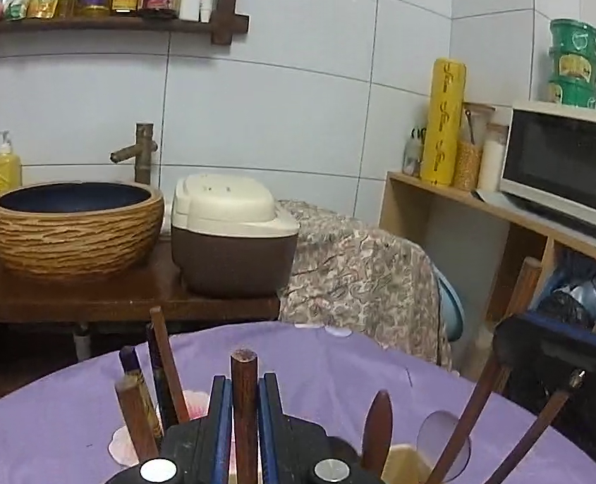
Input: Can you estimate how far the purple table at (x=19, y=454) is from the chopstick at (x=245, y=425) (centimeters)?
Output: approximately 34.9 centimeters
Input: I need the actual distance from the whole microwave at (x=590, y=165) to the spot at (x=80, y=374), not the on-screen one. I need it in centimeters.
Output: approximately 97.7 centimeters
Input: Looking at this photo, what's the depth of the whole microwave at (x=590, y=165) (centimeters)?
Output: approximately 74.7 centimeters
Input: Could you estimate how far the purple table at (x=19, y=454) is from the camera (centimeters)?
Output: approximately 31.0 centimeters
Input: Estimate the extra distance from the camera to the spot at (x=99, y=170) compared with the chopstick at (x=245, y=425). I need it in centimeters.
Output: approximately 90.7 centimeters
